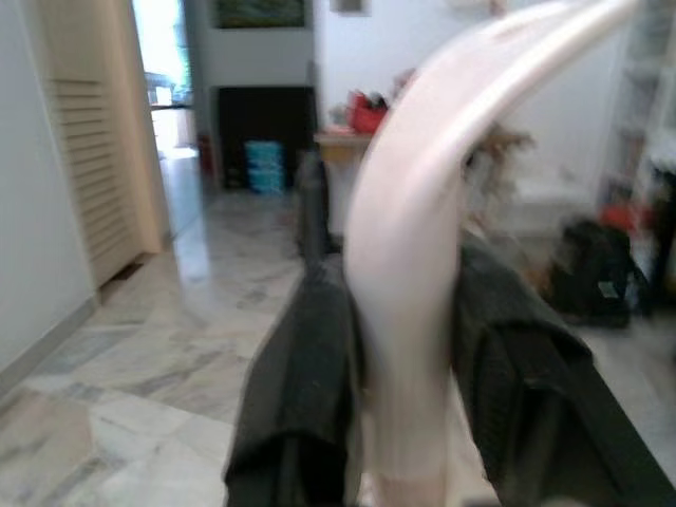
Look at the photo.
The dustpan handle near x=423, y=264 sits 6.9cm from the camera.
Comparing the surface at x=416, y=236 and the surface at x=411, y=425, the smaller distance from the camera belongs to the surface at x=416, y=236.
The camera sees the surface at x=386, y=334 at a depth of 7.5cm.
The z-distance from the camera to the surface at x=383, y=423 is 8.8cm.
